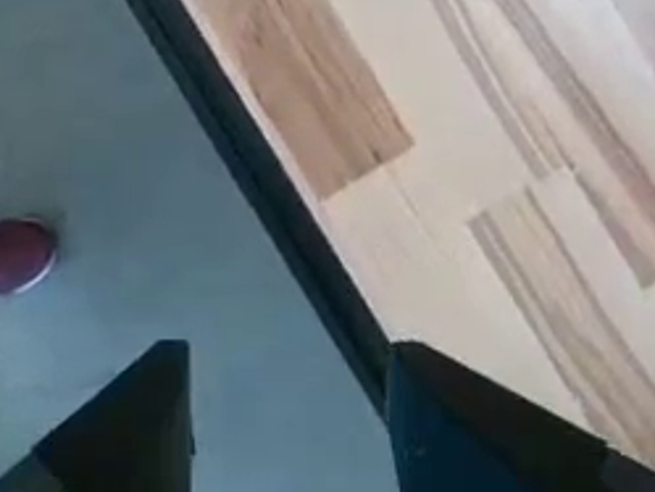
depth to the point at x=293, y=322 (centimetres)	116.3
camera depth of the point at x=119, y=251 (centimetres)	118.7
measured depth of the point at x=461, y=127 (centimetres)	34.9
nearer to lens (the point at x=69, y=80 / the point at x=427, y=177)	point at x=427, y=177
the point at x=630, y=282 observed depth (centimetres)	34.9
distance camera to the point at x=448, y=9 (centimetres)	34.4
